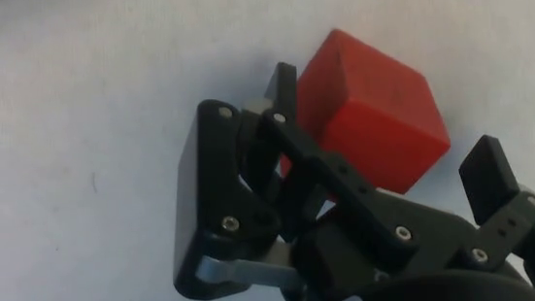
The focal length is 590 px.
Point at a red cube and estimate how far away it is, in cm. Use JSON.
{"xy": [367, 109], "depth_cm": 21.1}
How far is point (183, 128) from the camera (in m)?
0.272
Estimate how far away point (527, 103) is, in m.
0.280
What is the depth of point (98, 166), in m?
0.283
